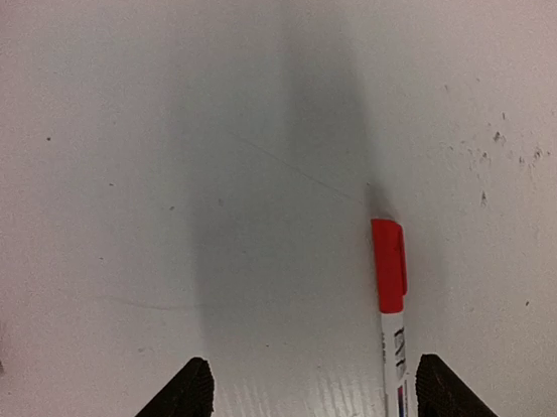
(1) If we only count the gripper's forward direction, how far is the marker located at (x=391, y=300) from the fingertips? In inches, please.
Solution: 2.2
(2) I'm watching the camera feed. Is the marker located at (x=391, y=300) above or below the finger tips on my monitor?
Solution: above
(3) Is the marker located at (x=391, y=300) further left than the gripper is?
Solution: no
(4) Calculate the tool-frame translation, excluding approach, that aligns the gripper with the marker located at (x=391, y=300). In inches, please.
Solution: 1.3 right; 0.9 down
